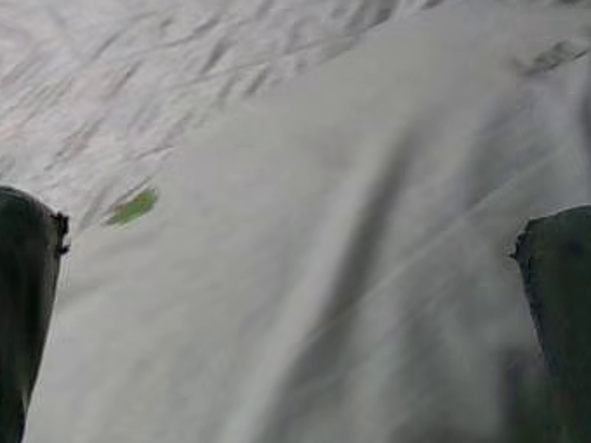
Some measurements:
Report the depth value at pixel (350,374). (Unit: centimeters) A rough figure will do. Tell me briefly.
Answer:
31 centimetres, roughly.
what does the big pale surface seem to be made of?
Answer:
It looks like soft cloth, with folds and creases in it.
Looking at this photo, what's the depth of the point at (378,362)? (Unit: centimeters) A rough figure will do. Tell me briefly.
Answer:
Maybe 31 centimetres.
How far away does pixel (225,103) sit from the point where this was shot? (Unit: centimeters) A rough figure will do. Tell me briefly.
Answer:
73 centimetres.
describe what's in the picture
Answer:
Two dark gripper fingers at the left and right edges frame creased whitish-grey fabric with a small green patch on the left.
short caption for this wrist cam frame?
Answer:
Gripper over wrinkled pale fabric
